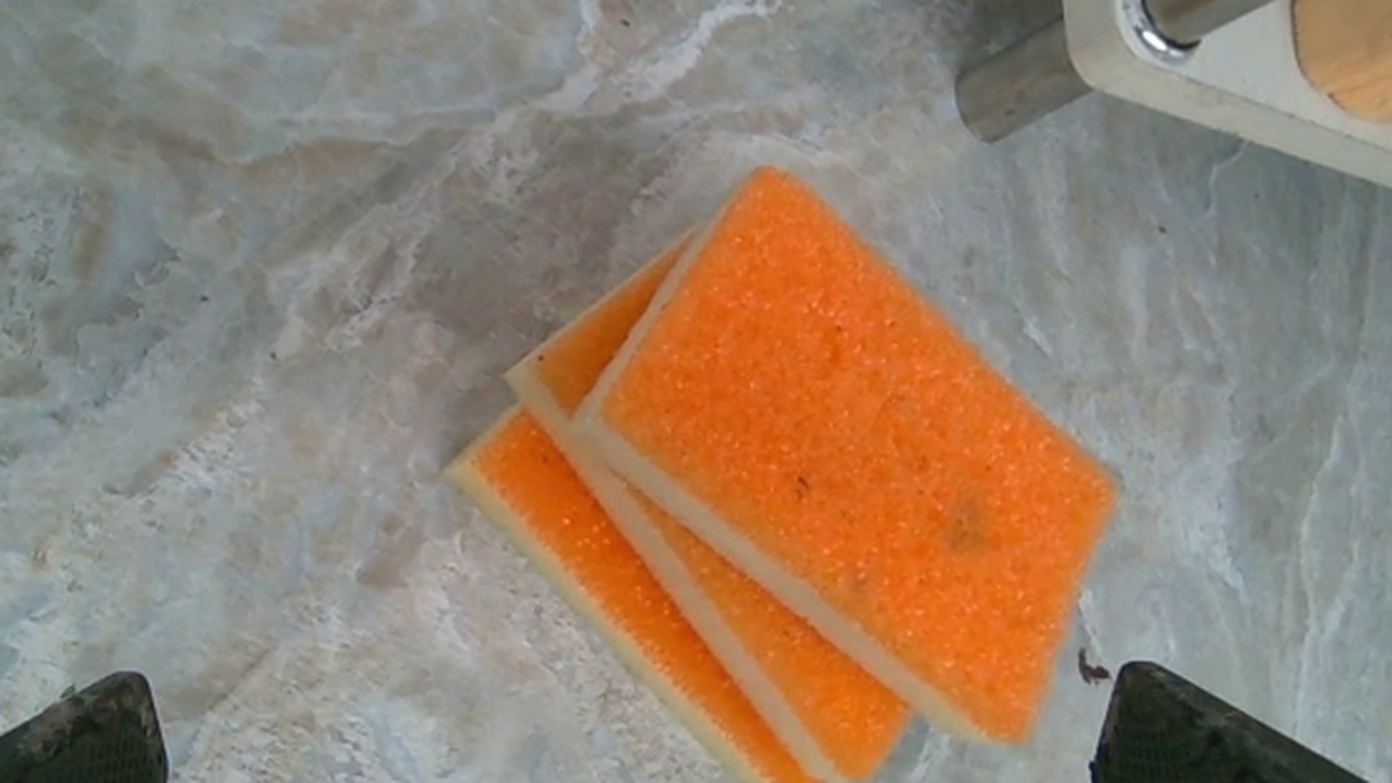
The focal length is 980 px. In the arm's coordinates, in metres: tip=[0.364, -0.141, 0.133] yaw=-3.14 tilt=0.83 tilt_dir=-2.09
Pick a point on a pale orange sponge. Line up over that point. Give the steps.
Pale orange sponge: at (794, 401)
Going straight down, the gripper lands at: (341, 661)
Gap right in the image ≈ 0.070 m
Gap up in the image ≈ 0.050 m
Image right, in the arm's axes = (cos(yaw), sin(yaw)) = (cos(-3.14), sin(-3.14)) = (-1.000, -0.002)
Image up, in the arm's axes = (-sin(yaw), cos(yaw)) = (0.002, -1.000)
Move = gap right × image right + gap up × image up = 0.070 × (-1.000, -0.002) + 0.050 × (0.002, -1.000) = (-0.070, -0.050) m
Target = tip + move = (0.364, -0.141) + (-0.070, -0.050) = (0.294, -0.191) m
Distance to move = √((-0.070)² + (-0.050)²) = 0.086 m
Lined up before moving (within 0.02 m)? 0.086 ≥ 0.02, so no
